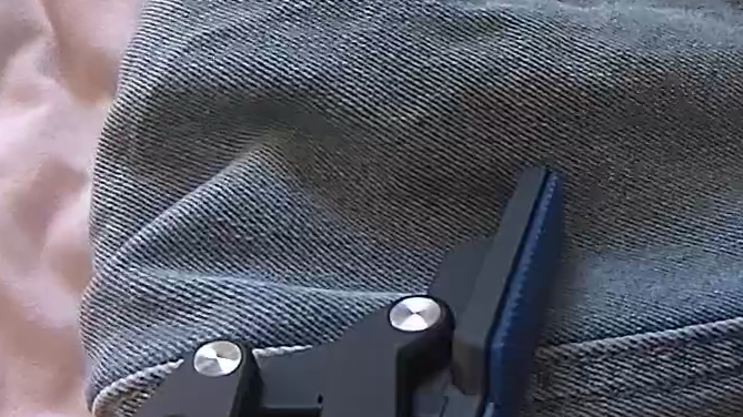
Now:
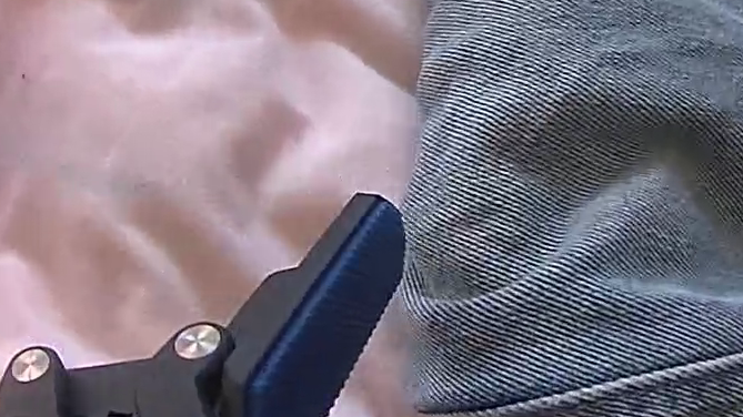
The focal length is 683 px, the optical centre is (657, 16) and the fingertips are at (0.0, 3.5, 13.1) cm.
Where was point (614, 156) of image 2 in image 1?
[221, 146]
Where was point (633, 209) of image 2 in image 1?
[206, 196]
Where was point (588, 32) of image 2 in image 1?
[188, 20]
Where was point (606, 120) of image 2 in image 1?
[196, 107]
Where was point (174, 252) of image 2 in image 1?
out of view
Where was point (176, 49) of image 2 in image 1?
out of view
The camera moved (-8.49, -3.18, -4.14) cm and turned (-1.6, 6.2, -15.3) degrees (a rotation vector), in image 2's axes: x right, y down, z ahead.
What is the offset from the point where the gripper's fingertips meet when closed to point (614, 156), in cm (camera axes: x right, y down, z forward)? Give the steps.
Same point in image 1: (221, 146)
Lens distortion: too large to triangulate
Estimated depth: about 13.0 cm
Right of the camera = (x - centre x) * depth / focal length = (614 - 657) * 13.0 / 683 = -0.8 cm
Down from the camera = (y - centre y) * depth / focal length = (156 - 16) * 13.0 / 683 = 2.7 cm
From the fingertips = (right, down, depth) - fingertips = (-0.8, 2.7, 13.0) - (0.0, 3.5, 13.1) = (-0.8, -0.8, -0.1) cm
Between the fingers? yes
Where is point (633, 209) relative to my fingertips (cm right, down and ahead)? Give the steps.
Same point in image 1: (206, 196)
Lens distortion: too large to triangulate
Estimated depth: about 12.5 cm
Right of the camera = (x - centre x) * depth / focal length = (633 - 657) * 12.5 / 683 = -0.4 cm
Down from the camera = (y - centre y) * depth / focal length = (209 - 16) * 12.5 / 683 = 3.5 cm
From the fingertips = (right, down, depth) - fingertips = (-0.4, 3.5, 12.5) - (0.0, 3.5, 13.1) = (-0.4, 0.0, -0.6) cm
Between the fingers? yes
